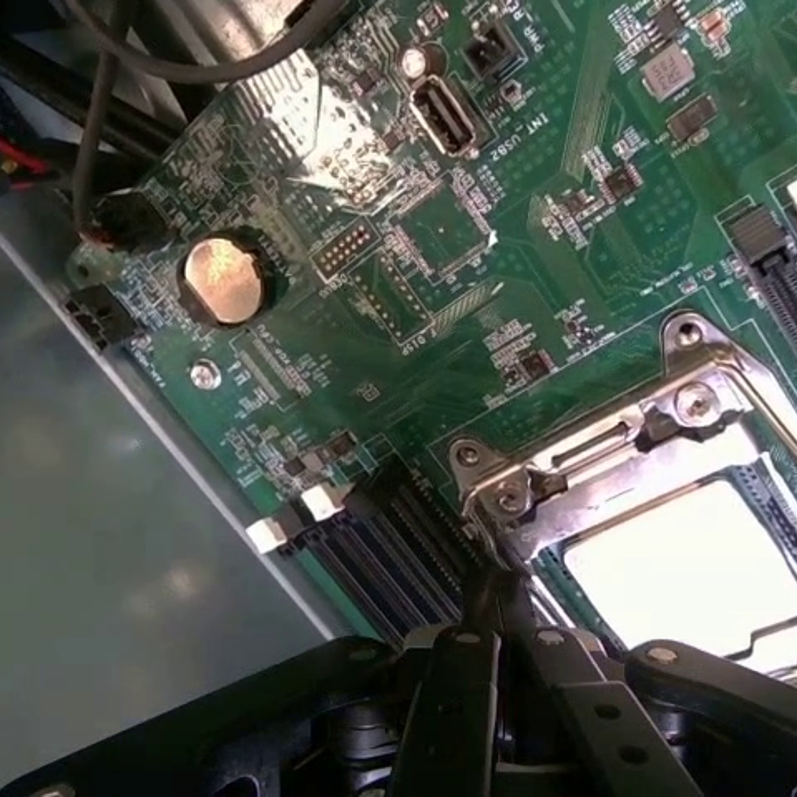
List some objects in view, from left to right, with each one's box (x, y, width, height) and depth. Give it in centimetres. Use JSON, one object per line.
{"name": "black cable", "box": [71, 0, 65, 237], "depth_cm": 11.6}
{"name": "metal screw", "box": [189, 359, 33, 31], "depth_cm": 16.5}
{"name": "black USB port", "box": [410, 76, 70, 82], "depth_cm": 11.7}
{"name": "metal screw", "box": [457, 445, 23, 22], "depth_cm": 15.6}
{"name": "black USB port", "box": [462, 20, 61, 61], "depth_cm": 11.5}
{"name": "metal screw", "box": [496, 483, 30, 32], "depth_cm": 15.1}
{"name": "metal screw", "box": [646, 648, 33, 16], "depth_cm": 10.2}
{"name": "metal screw", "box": [674, 382, 47, 45], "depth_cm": 13.1}
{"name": "metal screw", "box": [676, 322, 26, 27], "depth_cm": 13.2}

